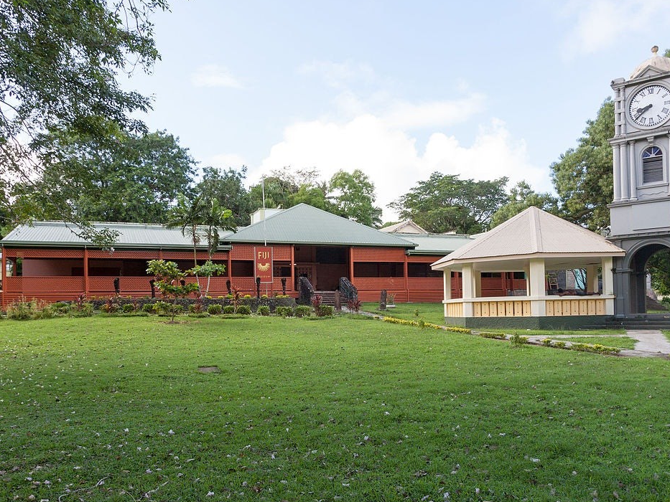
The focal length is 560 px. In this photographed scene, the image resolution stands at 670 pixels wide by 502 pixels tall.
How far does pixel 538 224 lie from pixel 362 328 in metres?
7.53

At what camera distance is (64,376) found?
391 inches

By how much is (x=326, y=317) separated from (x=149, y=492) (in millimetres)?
17016

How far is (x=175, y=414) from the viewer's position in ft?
23.5

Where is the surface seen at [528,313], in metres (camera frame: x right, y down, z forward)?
(6.45, 2.10, 18.33)

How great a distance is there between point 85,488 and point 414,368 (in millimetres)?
6425

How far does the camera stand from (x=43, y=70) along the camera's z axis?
8343 millimetres

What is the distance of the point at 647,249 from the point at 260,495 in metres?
19.2

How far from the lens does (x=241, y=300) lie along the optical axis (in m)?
24.6

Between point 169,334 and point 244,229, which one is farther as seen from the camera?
point 244,229

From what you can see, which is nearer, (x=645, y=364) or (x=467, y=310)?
(x=645, y=364)

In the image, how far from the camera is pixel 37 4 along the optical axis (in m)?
8.71

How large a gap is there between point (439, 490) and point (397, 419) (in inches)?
80.4

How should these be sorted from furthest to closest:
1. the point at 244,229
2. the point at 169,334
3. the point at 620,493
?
the point at 244,229, the point at 169,334, the point at 620,493

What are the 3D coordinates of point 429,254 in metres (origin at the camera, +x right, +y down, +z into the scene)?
(5.70, 0.24, 33.11)

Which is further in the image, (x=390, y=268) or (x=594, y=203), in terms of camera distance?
(x=390, y=268)

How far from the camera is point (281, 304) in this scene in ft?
83.7

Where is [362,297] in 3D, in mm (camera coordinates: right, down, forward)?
(1521, 2586, 30581)

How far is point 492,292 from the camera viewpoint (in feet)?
111

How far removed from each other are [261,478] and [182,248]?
79.3 feet

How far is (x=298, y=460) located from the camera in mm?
5380

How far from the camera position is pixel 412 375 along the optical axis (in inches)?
374

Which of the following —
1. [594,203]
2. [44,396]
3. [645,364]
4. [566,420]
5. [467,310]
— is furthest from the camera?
[594,203]
